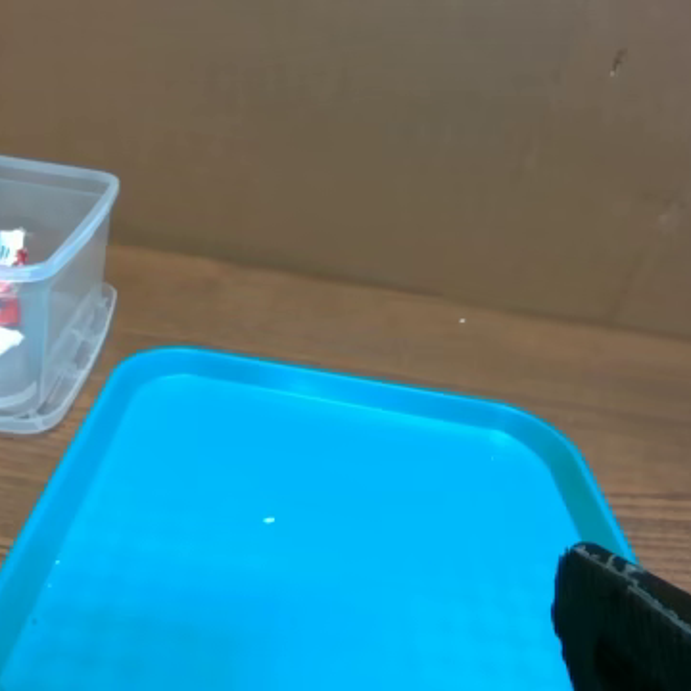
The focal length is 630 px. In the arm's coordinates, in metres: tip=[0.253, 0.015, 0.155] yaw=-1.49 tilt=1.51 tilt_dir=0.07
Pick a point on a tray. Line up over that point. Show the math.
Tray: at (304, 526)
Going straight down, the gripper lands: below the picture
Offset right in the picture ≈ 0.050 m
Offset up in the picture ≈ 0.171 m
Picture right, in the arm's axes = (cos(yaw), sin(yaw)) = (cos(-1.49), sin(-1.49)) = (0.081, -0.997)
Picture up, in the arm's axes = (-sin(yaw), cos(yaw)) = (0.997, 0.081)
Move = offset right × picture right + offset up × picture up = 0.050 × (0.081, -0.997) + 0.171 × (0.997, 0.081) = (0.175, -0.036) m
New position = tip + move = (0.253, 0.015) + (0.175, -0.036) = (0.428, -0.021) m
Distance to move = √(0.175² + (-0.036)²) = 0.179 m
Already lined up (within 0.02 m)? 0.179 ≥ 0.02, so no
